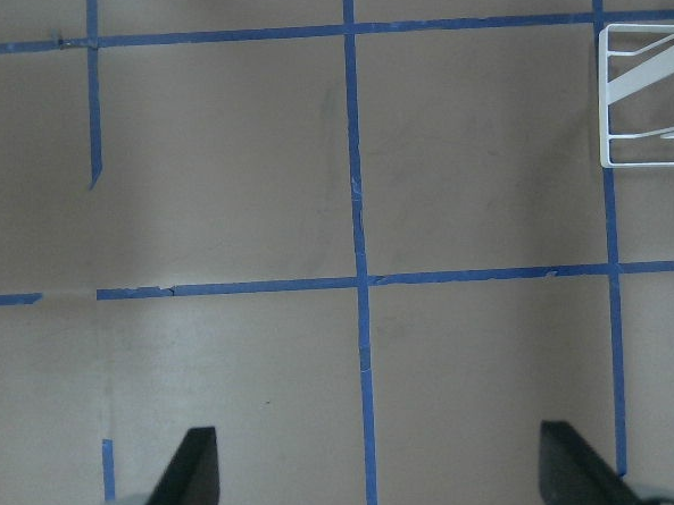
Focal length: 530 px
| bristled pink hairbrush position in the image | Not in the image. |
| 3D dist point (356, 168) to point (25, 177) | 0.313 m. |
| rack visible | Yes. |
| point (316, 287) depth value | 0.497 m. |
